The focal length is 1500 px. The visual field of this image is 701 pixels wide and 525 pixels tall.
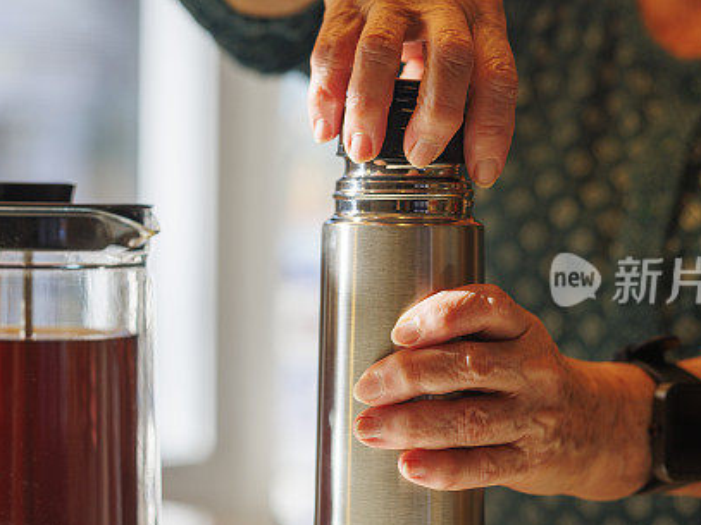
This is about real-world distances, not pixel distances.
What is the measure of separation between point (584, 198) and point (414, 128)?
41 cm

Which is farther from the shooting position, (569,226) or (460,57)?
(569,226)

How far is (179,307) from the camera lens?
3.36 meters

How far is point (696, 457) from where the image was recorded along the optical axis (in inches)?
26.8

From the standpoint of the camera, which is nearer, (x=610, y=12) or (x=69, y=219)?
(x=69, y=219)

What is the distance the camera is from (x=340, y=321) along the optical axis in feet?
1.93

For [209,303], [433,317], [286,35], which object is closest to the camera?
[433,317]

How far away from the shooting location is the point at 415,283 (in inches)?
22.6

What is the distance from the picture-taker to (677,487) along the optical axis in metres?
0.70

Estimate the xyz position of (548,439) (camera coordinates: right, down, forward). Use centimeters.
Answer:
(8, 7, 60)

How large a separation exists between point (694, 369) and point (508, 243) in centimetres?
27

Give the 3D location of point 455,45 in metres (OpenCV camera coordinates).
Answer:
(0.04, -0.08, 0.57)

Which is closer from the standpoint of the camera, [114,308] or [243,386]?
[114,308]

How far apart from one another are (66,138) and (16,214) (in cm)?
267

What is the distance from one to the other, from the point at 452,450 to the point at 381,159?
0.11m

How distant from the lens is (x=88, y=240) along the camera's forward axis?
2.06 feet

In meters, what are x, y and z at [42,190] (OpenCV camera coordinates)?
(-0.13, -0.03, 0.63)

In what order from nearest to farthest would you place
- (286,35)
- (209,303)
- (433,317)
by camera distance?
(433,317) → (286,35) → (209,303)

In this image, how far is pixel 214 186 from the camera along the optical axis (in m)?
3.35

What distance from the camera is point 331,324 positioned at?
0.60 meters

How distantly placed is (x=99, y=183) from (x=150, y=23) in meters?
0.38

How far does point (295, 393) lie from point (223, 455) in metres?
0.23

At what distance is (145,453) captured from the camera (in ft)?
2.19
